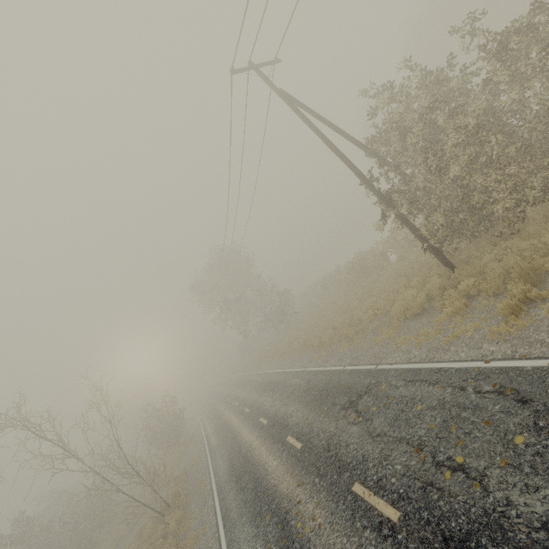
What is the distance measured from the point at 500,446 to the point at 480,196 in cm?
809

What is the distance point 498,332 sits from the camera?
6773 mm

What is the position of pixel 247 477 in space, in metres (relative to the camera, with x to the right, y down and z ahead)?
(-1.08, 8.08, 10.94)

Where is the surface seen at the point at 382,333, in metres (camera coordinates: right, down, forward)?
(4.74, 2.59, 12.09)

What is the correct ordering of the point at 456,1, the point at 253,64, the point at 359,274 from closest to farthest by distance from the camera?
1. the point at 253,64
2. the point at 359,274
3. the point at 456,1

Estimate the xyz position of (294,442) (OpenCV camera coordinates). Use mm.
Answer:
(734, 6105, 9992)

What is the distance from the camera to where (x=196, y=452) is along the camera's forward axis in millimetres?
22750

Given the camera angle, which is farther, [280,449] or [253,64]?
[253,64]

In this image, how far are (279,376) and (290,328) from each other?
14.2 meters

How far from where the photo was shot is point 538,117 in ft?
28.4

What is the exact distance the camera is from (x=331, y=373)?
12547 mm

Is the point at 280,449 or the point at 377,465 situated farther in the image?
the point at 280,449

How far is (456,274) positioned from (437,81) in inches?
278

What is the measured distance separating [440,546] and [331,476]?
3379 mm

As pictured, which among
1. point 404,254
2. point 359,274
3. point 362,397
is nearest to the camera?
point 362,397

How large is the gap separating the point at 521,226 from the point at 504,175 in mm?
2008

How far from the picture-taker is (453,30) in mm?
8484

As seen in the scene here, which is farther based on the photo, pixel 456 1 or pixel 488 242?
pixel 456 1

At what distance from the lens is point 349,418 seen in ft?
27.8

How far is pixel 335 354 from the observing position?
1459cm
